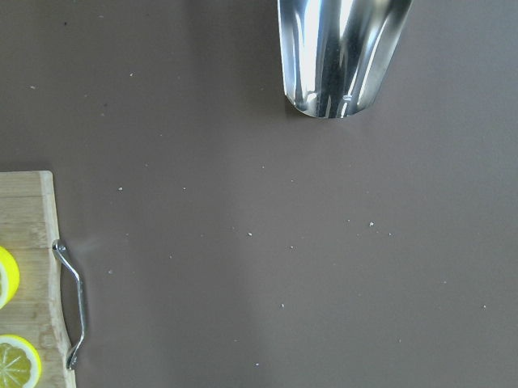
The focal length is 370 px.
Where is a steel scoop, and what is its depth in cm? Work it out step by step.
Pixel: (338, 44)
Edge pixels: (282, 59), (390, 59)
Span in the image = 390 - 282 = 108 px
True span: about 8.1 cm
Depth = focal length * true span / span in the image = 370 * 8.1 / 108 = 27.8 cm
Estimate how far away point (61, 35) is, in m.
0.309
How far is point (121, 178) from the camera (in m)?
0.321
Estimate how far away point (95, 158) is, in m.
0.320
